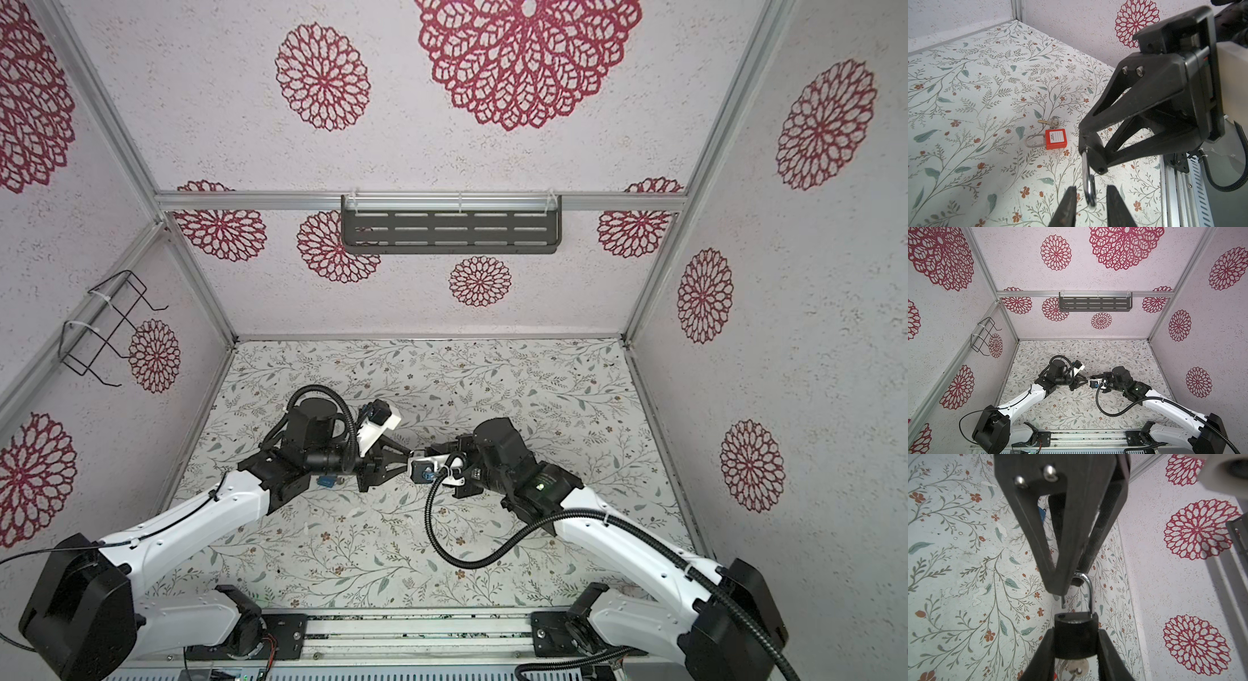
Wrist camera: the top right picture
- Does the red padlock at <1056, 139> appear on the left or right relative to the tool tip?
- left
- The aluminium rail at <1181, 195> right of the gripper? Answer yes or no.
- yes
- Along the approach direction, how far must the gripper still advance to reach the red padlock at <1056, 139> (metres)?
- 0.194 metres
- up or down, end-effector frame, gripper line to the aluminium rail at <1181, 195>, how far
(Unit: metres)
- down: 0.232 metres
